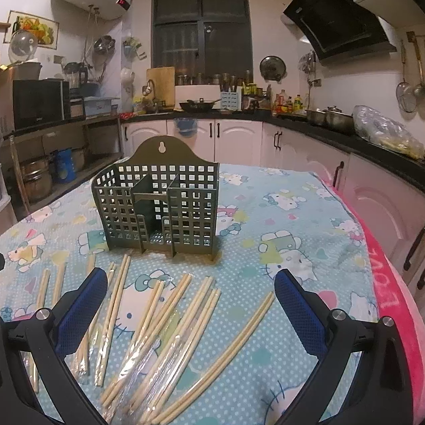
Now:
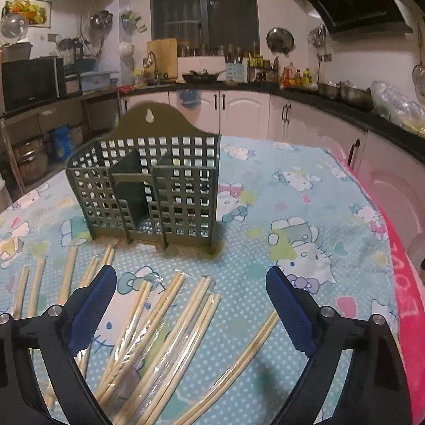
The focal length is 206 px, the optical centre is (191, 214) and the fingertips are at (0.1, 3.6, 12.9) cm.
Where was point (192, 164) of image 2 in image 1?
[196, 187]
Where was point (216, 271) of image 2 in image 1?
[216, 273]
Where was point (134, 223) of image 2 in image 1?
[148, 235]
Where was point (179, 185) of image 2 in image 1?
[186, 204]
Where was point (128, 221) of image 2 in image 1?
[143, 233]
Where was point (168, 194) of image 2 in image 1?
[178, 210]
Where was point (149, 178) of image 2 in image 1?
[164, 197]
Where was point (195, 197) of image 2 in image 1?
[200, 213]
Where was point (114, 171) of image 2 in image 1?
[134, 191]
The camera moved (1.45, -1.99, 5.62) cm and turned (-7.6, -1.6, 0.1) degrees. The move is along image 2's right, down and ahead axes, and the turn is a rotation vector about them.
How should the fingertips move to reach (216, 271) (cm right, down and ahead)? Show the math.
In image 1: (216, 273)
Lens distortion: small
Without the rotation = (216, 273) rotated by (7.6, 1.6, -0.1) degrees = (221, 244)
Shift in y = 244 - 271 = -27 px
Pixels from centre = 244 - 214 = 30 px
Depth = (focal length * move down - pixels from centre * move ahead) / shift = (206 * (-1.99) - 30 * 5.62) / (-27) = (-409.94 - 168.6) / (-27) = -578.54 / (-27) = 21.4 cm
Right of the camera ≈ 2.6 cm
Down from the camera ≈ 6.2 cm
From the fingertips = (right, down, depth) - fingertips = (2.6, 6.2, 21.4) - (0.1, 3.6, 12.9) = (2.5, 2.6, 8.5) cm
Between the fingers? no
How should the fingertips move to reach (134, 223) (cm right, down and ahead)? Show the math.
In image 1: (148, 235)
Lens distortion: small
Without the rotation = (148, 235) rotated by (7.6, 1.6, -0.1) degrees = (154, 208)
Shift in x = 154 - 134 = 20 px
Pixels from centre = 154 - 191 = -37 px
Depth = (focal length * move right - pixels from centre * move ahead) / shift = (206 * 1.45 - (-37) * 5.62) / 20 = (298.7 - (-207.94)) / 20 = 506.64 / 20 = 25.3 cm
Right of the camera ≈ -7.2 cm
Down from the camera ≈ 1.2 cm
From the fingertips = (right, down, depth) - fingertips = (-7.2, 1.2, 25.3) - (0.1, 3.6, 12.9) = (-7.3, -2.4, 12.4) cm
Between the fingers? no
